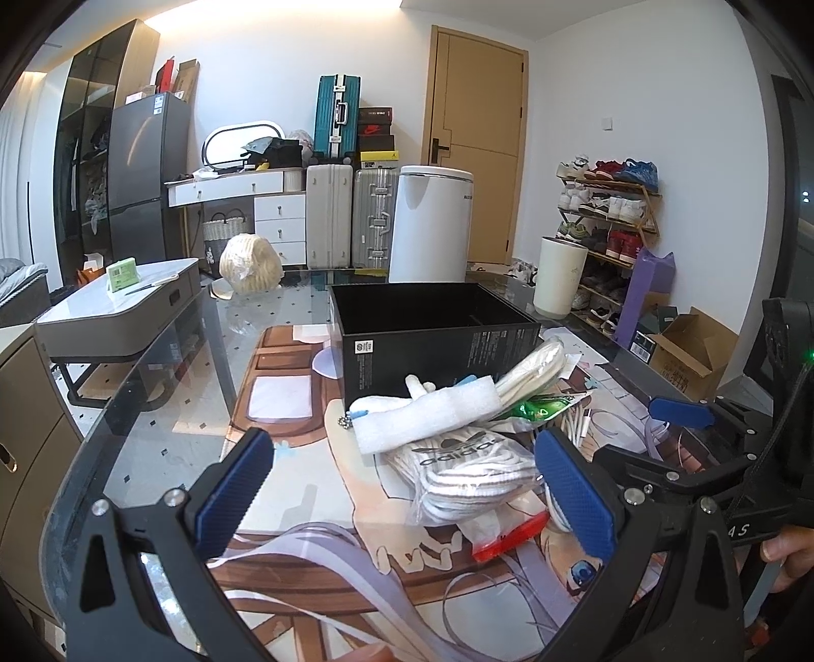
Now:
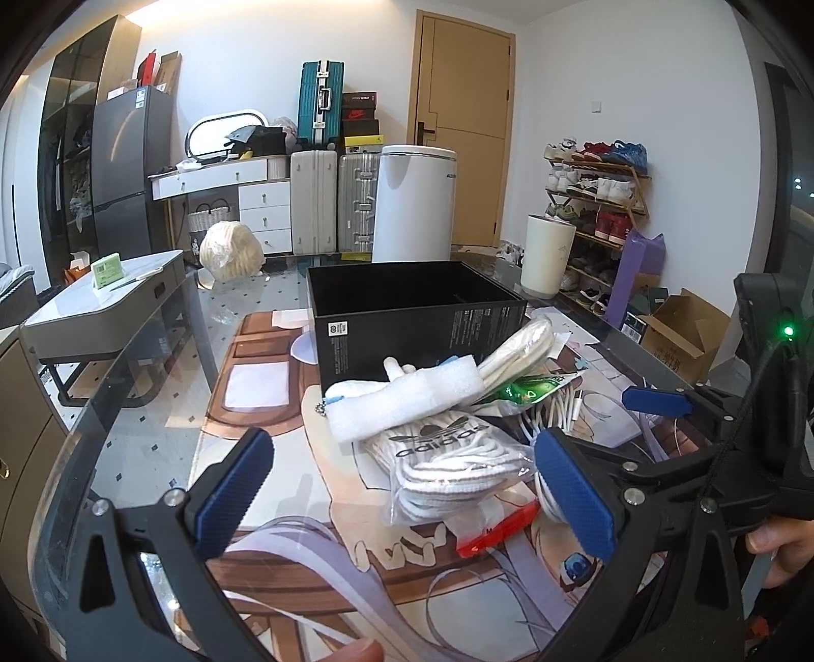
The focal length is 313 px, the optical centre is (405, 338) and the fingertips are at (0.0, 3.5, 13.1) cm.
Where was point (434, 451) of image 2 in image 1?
[455, 460]
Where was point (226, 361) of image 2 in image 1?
[248, 373]
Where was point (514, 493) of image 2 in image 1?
[526, 502]
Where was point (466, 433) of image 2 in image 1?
[484, 445]
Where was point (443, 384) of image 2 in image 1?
[464, 402]
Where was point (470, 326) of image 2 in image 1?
[487, 347]
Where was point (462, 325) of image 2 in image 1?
[479, 345]
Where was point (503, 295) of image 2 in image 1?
[518, 317]
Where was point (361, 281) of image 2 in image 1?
[384, 302]
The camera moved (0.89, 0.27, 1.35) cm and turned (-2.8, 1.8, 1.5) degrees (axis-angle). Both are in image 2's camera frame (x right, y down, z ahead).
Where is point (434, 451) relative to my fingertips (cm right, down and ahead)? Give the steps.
Same point in image 1: (455, 460)
Lens distortion: too large to triangulate
Depth by eye ≈ 13.0 cm
Right of the camera ≈ 1.3 cm
Down from the camera ≈ 4.9 cm
From the fingertips = (right, down, depth) - fingertips = (1.3, 4.9, 13.0) - (0.0, 3.5, 13.1) = (1.3, 1.4, -0.1) cm
Between the fingers? maybe
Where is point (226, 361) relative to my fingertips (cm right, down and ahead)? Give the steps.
Same point in image 1: (248, 373)
Lens distortion: too large to triangulate
Depth by eye ≈ 27.0 cm
Right of the camera ≈ -17.6 cm
Down from the camera ≈ 2.3 cm
From the fingertips = (right, down, depth) - fingertips = (-17.6, 2.3, 27.0) - (0.0, 3.5, 13.1) = (-17.6, -1.2, 13.9) cm
Between the fingers? no
